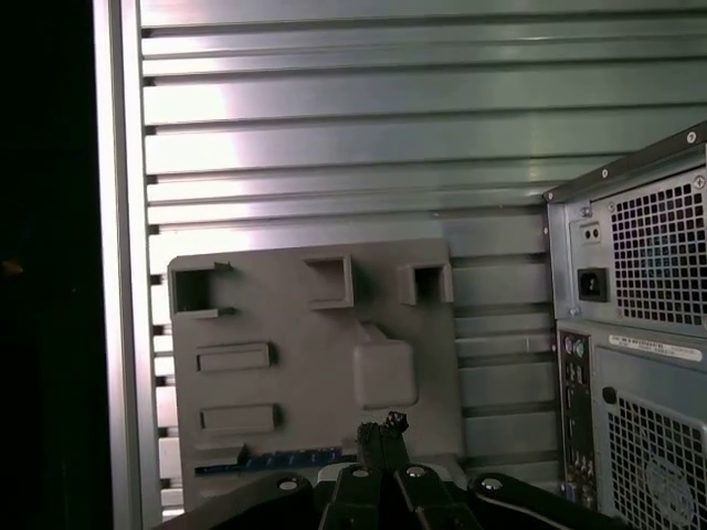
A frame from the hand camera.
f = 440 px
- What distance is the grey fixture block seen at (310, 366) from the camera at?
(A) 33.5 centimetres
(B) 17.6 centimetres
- A
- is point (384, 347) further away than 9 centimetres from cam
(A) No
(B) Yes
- B
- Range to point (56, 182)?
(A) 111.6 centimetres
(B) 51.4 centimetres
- A
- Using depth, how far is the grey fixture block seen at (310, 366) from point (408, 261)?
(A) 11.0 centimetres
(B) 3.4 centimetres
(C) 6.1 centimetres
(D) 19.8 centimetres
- A
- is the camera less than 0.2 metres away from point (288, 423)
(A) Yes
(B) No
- B
